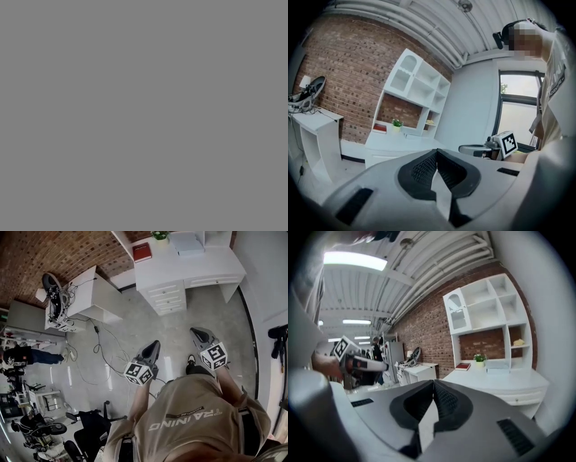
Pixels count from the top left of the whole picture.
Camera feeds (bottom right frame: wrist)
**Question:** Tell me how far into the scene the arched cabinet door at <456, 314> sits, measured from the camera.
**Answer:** 0.87 m

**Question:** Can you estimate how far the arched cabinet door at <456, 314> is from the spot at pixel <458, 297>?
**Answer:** 0.26 m

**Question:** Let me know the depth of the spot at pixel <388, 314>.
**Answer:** 2.59 m

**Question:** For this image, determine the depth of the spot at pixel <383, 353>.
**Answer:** 2.47 m

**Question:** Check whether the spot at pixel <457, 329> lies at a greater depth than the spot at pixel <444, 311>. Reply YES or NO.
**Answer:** NO

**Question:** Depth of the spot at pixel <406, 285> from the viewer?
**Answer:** 1.44 m

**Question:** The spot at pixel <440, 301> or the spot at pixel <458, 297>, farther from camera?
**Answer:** the spot at pixel <440, 301>

